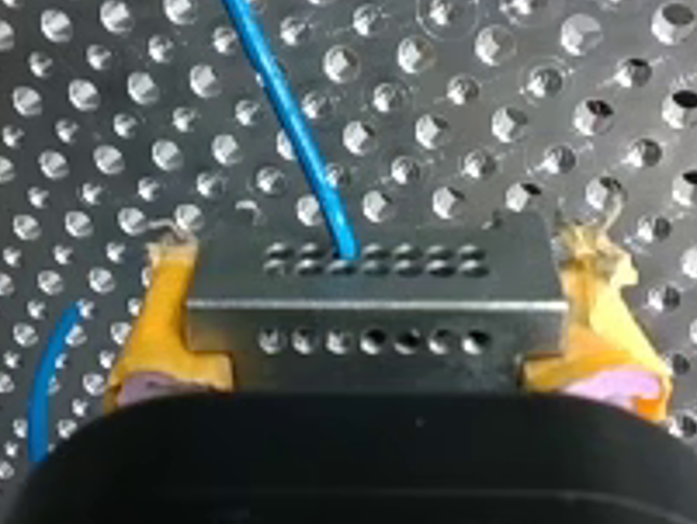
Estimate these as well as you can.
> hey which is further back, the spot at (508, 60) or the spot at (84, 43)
Comparing the spot at (508, 60) with the spot at (84, 43), the object at greater depth is the spot at (84, 43).
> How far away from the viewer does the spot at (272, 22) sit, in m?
The camera's distance to the spot at (272, 22) comes out to 0.259 metres.
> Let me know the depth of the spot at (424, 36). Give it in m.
The camera's distance to the spot at (424, 36) comes out to 0.246 metres.
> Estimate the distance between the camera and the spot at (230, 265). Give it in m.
Seen from the camera, the spot at (230, 265) lies at a depth of 0.123 metres.
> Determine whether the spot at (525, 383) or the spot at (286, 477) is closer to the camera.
In this photo, of the spot at (525, 383) and the spot at (286, 477), the one closer to the camera is the spot at (286, 477).
